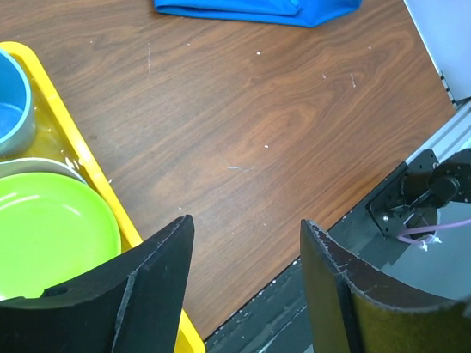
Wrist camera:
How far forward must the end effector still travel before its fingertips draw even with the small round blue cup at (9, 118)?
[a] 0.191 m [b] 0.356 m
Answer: a
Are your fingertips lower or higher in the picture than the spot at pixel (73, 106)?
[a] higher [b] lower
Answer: b
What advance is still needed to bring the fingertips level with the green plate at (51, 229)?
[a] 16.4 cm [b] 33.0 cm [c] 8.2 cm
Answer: c
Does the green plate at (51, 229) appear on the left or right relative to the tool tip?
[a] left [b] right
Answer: a
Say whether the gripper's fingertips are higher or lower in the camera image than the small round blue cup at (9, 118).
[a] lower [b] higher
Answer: a
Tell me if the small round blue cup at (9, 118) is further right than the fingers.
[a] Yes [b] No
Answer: b
